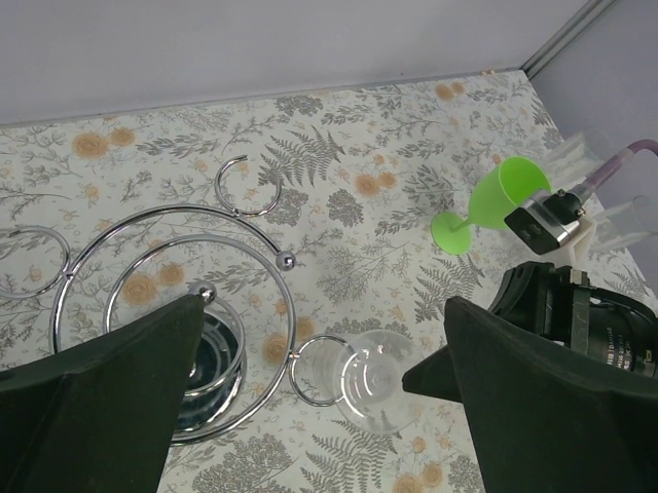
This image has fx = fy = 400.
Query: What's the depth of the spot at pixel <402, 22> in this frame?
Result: It's about 60.4 centimeters away.
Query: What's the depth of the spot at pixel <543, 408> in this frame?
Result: It's about 8.2 centimeters away.
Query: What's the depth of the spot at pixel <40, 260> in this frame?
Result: It's about 44.9 centimeters away.
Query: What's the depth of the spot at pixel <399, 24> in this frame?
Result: It's about 60.3 centimeters away.
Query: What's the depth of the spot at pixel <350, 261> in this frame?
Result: It's about 57.6 centimeters away.
